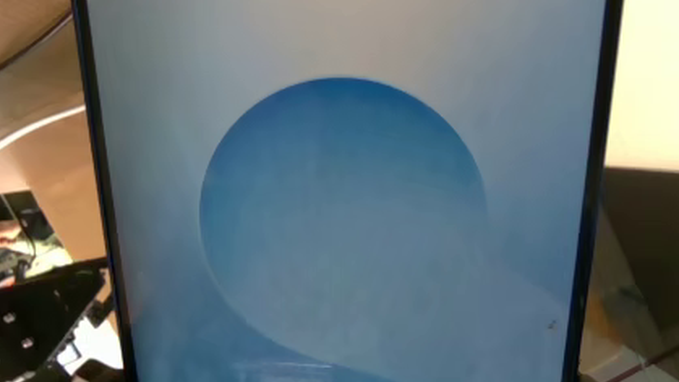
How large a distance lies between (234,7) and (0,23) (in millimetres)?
337

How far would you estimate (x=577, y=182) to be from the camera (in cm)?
8.0

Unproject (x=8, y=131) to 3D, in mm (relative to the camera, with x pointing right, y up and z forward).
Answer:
(-330, 59, 535)

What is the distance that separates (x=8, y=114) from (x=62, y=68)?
88 millimetres

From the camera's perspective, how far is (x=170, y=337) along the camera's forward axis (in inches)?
3.41

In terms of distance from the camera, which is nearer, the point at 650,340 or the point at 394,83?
the point at 394,83

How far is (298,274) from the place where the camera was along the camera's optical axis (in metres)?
0.084

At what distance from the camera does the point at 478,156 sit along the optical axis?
7.9 centimetres

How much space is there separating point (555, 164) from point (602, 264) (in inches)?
41.18

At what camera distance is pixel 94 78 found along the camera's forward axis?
79 mm

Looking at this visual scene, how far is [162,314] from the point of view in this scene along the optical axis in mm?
86

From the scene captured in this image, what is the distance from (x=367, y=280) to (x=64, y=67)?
17.94 inches

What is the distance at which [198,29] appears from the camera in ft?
0.252

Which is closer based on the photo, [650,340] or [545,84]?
[545,84]

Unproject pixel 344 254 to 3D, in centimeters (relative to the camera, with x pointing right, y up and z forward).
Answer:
(0.1, -1.0, 8.3)

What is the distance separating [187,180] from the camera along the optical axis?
81mm

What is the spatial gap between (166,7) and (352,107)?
0.030 metres

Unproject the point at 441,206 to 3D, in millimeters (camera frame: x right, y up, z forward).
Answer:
(16, -2, 81)

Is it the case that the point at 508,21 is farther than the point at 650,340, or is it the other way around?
the point at 650,340

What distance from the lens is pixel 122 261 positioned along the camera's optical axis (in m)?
0.084

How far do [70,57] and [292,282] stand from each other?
1.411ft
